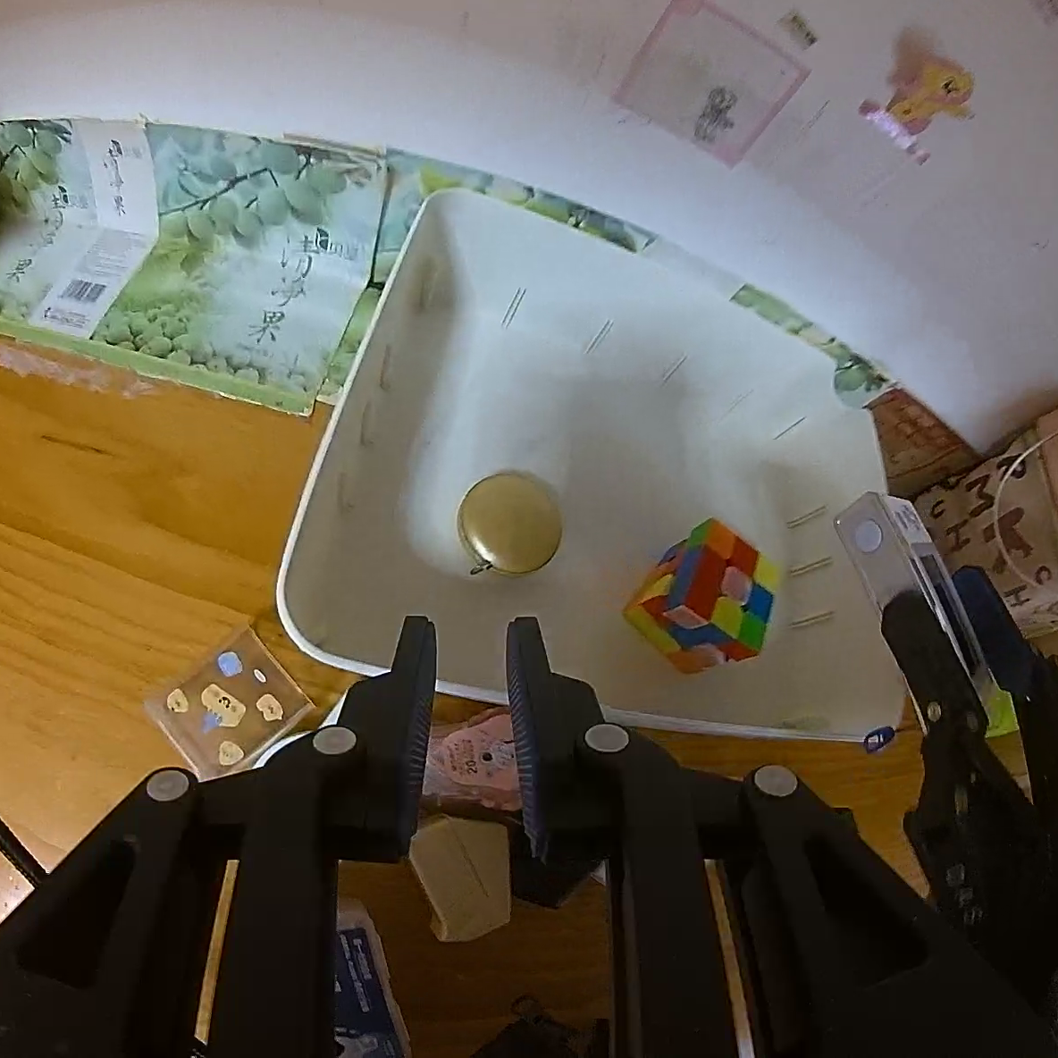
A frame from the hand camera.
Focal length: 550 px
Question: Reading the picture upward from its lower edge, which comes last, the beige block at <464, 889> or the colourful puzzle cube at <705, 596>?
A. the beige block
B. the colourful puzzle cube
Answer: B.

Question: If you read the photo like a line of English text, does the colourful puzzle cube at <705, 596> come before or after the middle?
A. after
B. before
Answer: A.

Question: To make the colourful puzzle cube at <705, 596> bump the beige block at <464, 889> by a sideways shove, should the shove go leftward or rightward, as the camera sees it?
A. rightward
B. leftward
Answer: B.

